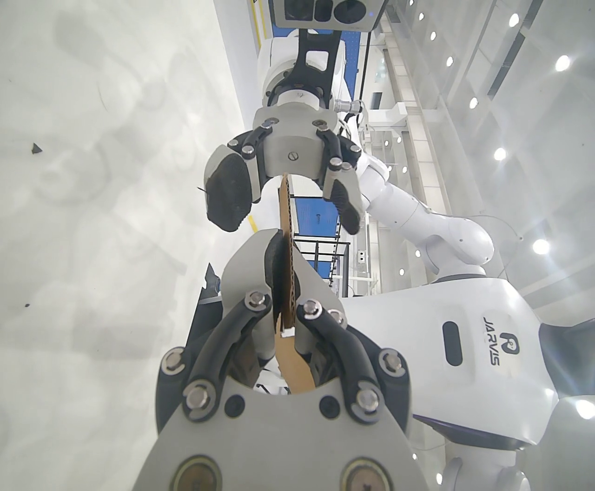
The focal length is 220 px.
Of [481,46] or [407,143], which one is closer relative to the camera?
[481,46]

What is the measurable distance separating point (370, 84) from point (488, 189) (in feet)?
13.940

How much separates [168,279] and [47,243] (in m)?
0.171

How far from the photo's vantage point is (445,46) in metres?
4.831

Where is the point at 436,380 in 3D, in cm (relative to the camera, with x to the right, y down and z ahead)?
(24.6, 21.1, 34.4)

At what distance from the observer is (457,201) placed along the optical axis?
458.5 cm

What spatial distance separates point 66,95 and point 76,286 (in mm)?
162

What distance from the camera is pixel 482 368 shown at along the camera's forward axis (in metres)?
0.309

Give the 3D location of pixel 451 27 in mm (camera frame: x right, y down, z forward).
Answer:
(3852, -5133, 4560)

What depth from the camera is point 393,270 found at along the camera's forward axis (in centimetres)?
534.9

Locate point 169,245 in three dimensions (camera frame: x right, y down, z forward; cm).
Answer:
(-16.7, -0.7, 32.2)

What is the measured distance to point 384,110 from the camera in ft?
19.217

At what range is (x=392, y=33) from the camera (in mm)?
5990

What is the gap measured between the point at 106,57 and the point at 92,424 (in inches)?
14.25

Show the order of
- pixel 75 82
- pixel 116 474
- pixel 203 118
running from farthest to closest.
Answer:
pixel 203 118, pixel 116 474, pixel 75 82

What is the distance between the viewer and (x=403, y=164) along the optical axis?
5.828 metres

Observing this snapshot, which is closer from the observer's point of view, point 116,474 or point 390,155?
point 116,474

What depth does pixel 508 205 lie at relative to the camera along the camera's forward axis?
12.001ft

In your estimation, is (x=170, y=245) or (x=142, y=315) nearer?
(x=142, y=315)

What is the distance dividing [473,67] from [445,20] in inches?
68.20

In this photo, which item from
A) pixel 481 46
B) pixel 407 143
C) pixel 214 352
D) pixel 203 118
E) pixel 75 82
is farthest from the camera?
pixel 407 143

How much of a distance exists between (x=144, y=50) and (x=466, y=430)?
0.683 m

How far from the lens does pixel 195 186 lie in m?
0.374
